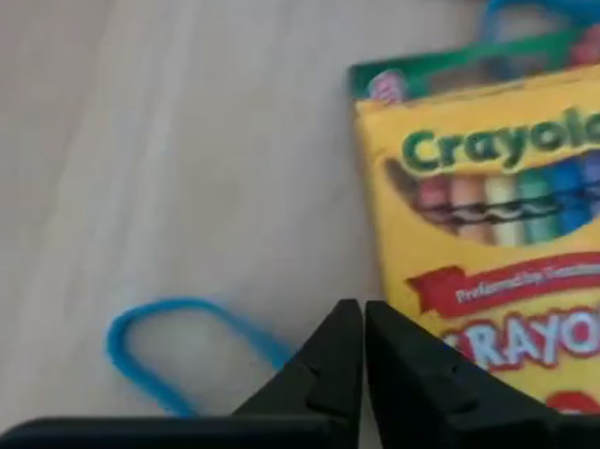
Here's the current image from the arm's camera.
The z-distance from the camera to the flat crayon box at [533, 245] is 10.1 cm.
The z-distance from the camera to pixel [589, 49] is 11.7 cm.
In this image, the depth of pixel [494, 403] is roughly 5.8 cm.
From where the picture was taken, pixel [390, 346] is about 8.1 cm away.
